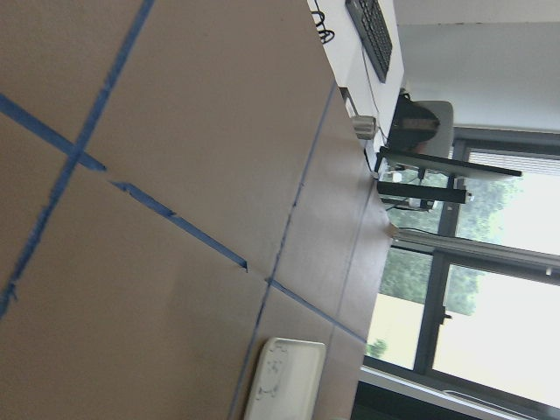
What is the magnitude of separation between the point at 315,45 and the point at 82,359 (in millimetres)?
561

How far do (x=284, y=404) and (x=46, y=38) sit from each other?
2.371 feet

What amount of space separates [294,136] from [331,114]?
0.519 feet

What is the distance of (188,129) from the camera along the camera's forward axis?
43.4cm

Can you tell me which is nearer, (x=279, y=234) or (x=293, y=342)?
(x=279, y=234)

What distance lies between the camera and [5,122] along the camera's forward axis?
274mm

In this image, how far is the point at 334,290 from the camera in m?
0.960

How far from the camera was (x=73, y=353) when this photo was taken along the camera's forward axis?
0.349 metres

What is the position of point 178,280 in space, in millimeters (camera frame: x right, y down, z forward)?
(-115, 76, 457)

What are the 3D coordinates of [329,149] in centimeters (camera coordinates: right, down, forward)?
(9.6, -12.4, 79.9)

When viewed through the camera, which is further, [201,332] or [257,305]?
[257,305]

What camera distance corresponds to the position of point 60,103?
1.001 ft

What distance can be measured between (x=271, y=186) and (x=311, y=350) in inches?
16.67

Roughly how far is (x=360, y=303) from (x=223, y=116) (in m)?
0.860

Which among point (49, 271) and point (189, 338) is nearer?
point (49, 271)

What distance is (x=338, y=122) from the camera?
819 mm

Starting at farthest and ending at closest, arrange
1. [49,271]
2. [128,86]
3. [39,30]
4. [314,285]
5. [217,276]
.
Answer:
[314,285] → [217,276] → [128,86] → [49,271] → [39,30]

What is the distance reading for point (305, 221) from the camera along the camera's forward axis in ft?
2.470

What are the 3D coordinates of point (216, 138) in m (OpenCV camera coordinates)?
(-0.075, -0.087, 0.479)

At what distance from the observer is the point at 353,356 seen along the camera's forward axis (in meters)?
1.237

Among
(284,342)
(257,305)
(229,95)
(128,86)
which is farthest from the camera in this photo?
(284,342)

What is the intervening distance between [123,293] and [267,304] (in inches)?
12.22

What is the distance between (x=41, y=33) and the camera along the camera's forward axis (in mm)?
284
